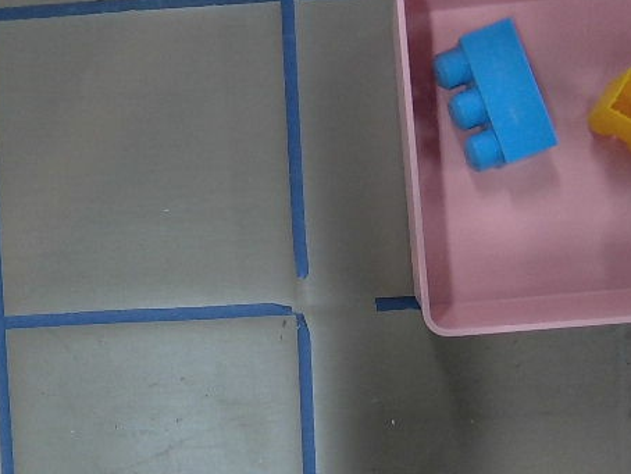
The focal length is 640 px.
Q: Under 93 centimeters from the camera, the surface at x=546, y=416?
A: Yes
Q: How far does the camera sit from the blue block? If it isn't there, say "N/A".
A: 46.0 centimeters
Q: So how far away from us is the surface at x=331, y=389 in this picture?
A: 49.2 centimeters
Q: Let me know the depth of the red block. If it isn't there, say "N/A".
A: N/A
